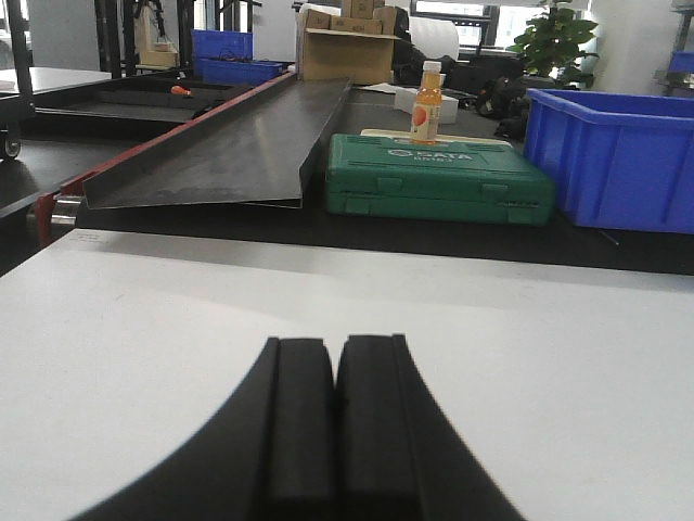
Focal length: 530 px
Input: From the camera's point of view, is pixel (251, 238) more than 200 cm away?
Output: No.
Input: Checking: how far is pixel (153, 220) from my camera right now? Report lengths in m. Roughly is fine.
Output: About 0.81 m.
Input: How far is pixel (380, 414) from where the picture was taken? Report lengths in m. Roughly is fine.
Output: About 0.09 m.
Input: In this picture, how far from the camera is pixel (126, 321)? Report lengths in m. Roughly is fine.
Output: About 0.56 m.
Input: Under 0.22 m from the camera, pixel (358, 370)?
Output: Yes.
